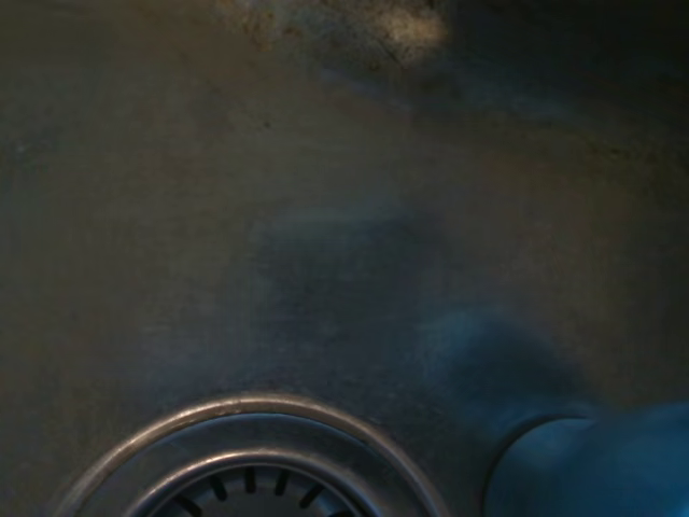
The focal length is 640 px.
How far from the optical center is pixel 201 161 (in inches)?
6.00

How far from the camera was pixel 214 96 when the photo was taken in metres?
0.153

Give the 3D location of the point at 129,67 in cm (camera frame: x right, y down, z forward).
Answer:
(-5.2, -4.5, 15.2)

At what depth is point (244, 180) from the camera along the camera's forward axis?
0.153 metres

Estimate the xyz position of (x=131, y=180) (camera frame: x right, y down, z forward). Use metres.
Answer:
(-0.051, -0.019, 0.150)

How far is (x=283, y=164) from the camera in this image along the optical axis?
15.4 cm

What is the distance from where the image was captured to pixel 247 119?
154mm

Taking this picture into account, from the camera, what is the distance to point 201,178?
0.499ft

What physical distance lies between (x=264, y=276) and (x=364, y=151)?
0.127 ft

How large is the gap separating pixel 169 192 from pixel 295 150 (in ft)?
0.102

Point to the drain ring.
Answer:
(253, 458)

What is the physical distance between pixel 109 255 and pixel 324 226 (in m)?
0.050

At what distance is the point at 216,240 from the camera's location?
0.151 meters

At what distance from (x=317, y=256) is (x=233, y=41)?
5.5 cm

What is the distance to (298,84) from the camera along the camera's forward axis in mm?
155
